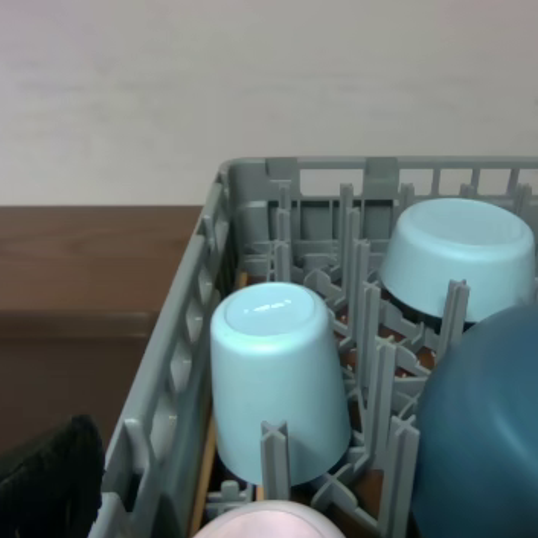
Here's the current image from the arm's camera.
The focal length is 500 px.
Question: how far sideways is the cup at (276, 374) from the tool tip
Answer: Best guess: 1.1 inches to the left.

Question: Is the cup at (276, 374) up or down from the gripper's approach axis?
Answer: Move down.

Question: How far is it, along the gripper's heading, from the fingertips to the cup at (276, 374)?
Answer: Approx. 4.4 inches.

